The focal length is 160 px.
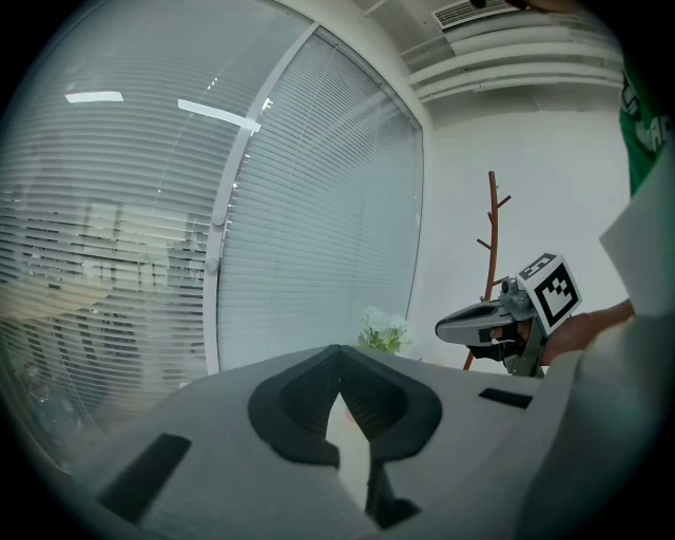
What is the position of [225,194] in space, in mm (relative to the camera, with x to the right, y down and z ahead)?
(-274, -181, 323)

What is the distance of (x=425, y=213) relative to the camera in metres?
1.03

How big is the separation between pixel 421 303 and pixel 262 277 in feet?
3.29

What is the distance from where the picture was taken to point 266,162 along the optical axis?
39.1 cm

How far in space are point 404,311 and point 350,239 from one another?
2.344ft

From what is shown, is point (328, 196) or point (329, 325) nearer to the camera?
point (328, 196)

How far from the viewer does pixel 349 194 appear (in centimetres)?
60.7

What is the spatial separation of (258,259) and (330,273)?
26.2cm

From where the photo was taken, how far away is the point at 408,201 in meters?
0.92

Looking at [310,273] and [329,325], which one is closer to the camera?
[310,273]

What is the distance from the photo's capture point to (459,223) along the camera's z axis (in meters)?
0.89

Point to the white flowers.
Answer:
(382, 329)

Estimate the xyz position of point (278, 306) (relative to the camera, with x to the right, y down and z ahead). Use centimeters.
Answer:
(-18.2, 12.0, 47.4)

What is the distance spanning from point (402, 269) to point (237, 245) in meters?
0.87

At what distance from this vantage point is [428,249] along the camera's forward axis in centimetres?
100.7

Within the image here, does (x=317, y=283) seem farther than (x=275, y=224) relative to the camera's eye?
Yes

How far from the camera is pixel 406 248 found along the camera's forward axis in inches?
37.43

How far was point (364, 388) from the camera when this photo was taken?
7.6cm
